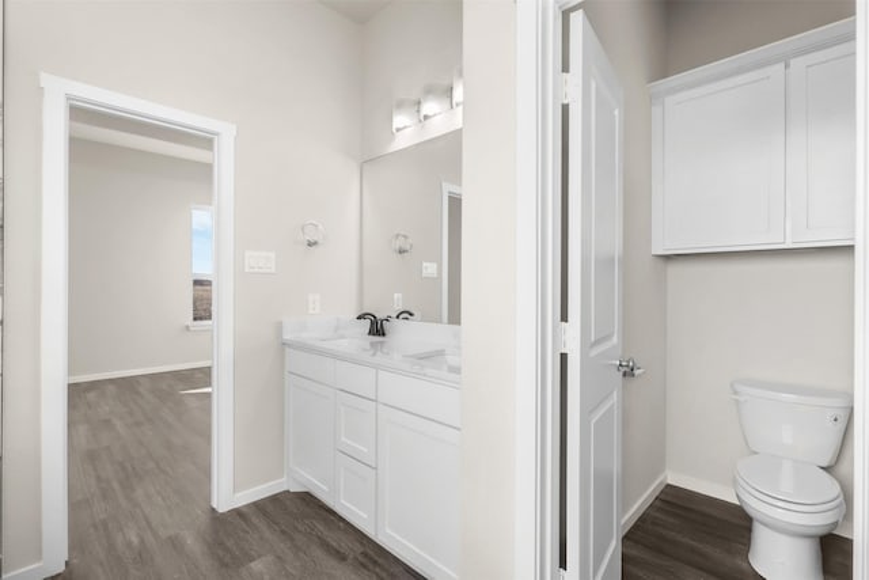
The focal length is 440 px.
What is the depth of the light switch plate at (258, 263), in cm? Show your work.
Opposite edges: (244, 262), (276, 262)
Real size ≈ 17.5 cm
Size in the image = 276 − 244 = 32 px
Depth = focal length × real size ÷ size in the image = 440 × 17.5 ÷ 32 = 240.6 cm
